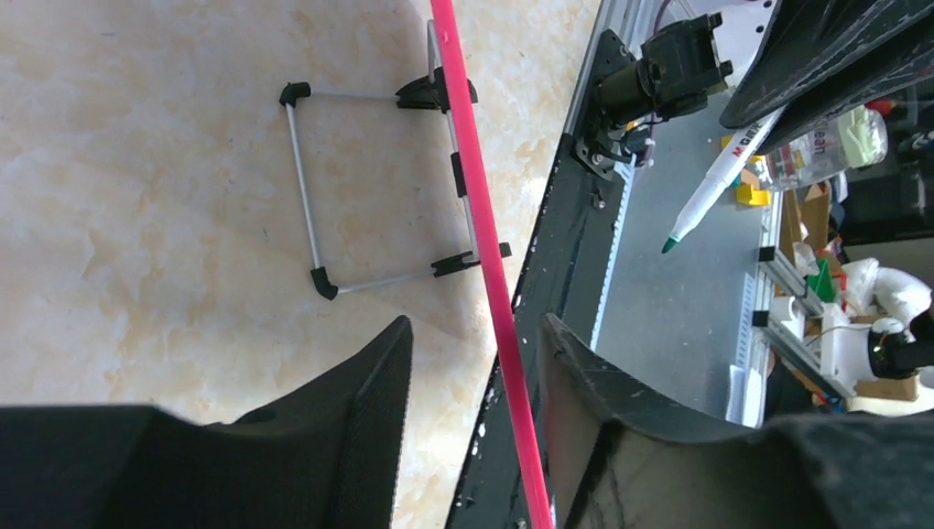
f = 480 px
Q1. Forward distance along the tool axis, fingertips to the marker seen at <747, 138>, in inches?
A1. 3.0 inches

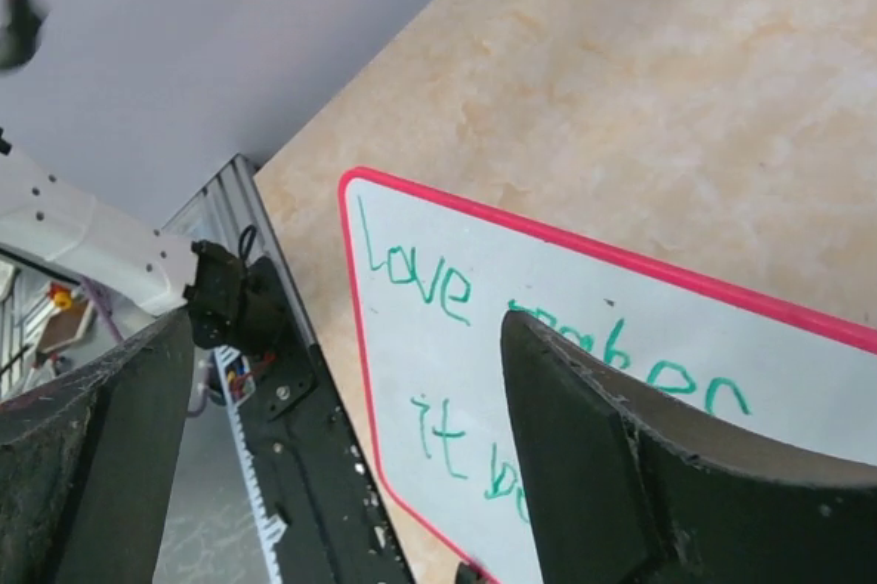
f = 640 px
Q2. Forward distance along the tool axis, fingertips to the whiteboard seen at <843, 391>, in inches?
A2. 0.5 inches

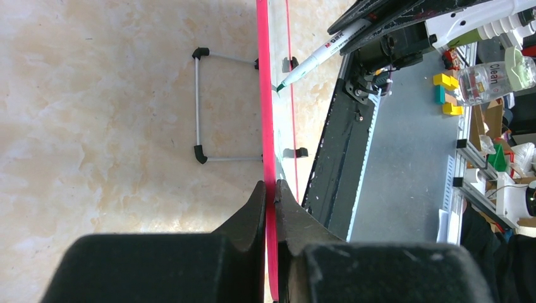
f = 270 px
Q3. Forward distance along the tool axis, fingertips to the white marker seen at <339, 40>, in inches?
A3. 3.9 inches

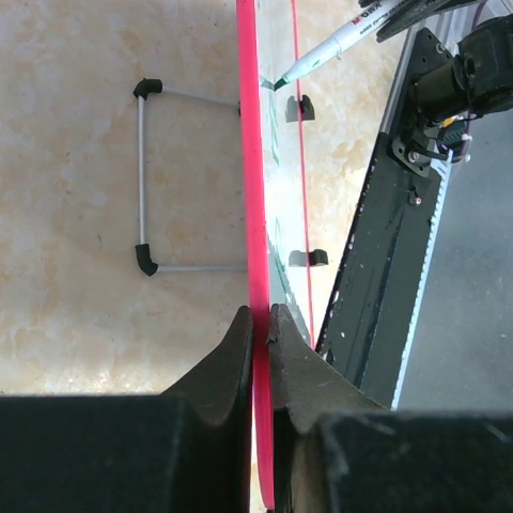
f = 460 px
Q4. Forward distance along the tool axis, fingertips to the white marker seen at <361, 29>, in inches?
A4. 5.2 inches

